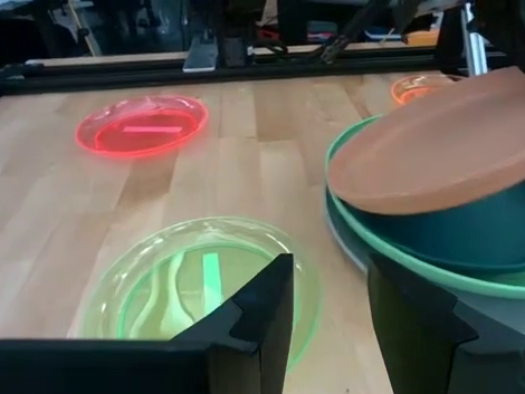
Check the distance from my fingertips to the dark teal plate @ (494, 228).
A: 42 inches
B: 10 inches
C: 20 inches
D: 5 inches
B
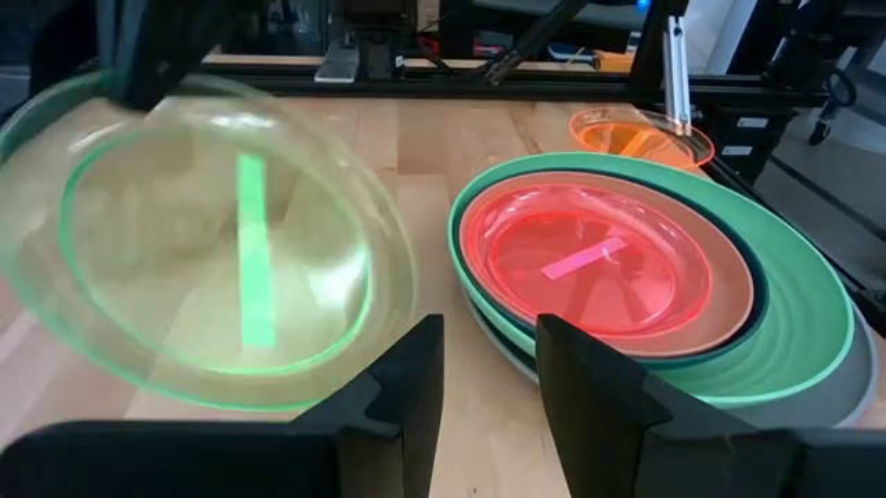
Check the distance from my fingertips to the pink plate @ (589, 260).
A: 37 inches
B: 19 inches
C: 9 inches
C
